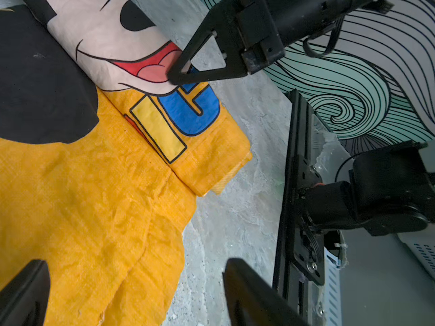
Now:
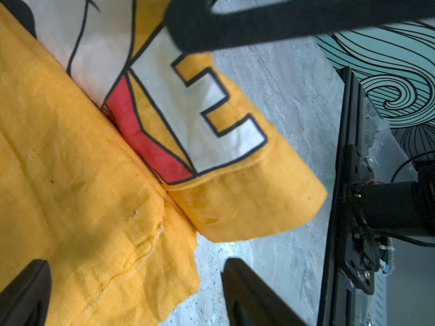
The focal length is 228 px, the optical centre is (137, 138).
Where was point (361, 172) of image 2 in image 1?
[309, 178]
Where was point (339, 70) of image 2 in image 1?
[288, 92]
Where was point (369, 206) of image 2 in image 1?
[312, 205]
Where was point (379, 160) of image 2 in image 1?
[329, 167]
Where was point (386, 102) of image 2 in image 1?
[331, 117]
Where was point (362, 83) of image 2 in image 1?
[310, 102]
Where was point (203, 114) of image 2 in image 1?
moved
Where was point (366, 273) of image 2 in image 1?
[313, 265]
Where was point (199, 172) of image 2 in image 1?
moved
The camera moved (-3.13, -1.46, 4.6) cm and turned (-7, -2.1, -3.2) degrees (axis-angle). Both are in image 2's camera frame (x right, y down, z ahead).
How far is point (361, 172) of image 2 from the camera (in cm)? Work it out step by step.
In image 1: (309, 178)
Lens distortion: small
Without the rotation = (309, 178) rotated by (7, 2.1, 3.2) degrees = (318, 160)
Shift in x = 318 - 361 = -43 px
Pixels from centre = 318 - 137 = 181 px
Depth = (focal length × move right - pixels from centre × move ahead) / shift = (228 × (-3.13) - 181 × 4.6) / (-43) = (-713.64 - 832.6) / (-43) = -1546.24 / (-43) = 36.0 cm
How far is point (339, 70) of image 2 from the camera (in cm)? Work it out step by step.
In image 1: (288, 92)
Lens distortion: small
Without the rotation = (288, 92) rotated by (7, 2.1, 3.2) degrees = (309, 70)
Shift in x = 309 - 339 = -30 px
Pixels from centre = 309 - 137 = 172 px
Depth = (focal length × move right - pixels from centre × move ahead) / shift = (228 × (-3.13) - 172 × 4.6) / (-30) = (-713.64 - 791.2) / (-30) = -1504.84 / (-30) = 50.2 cm
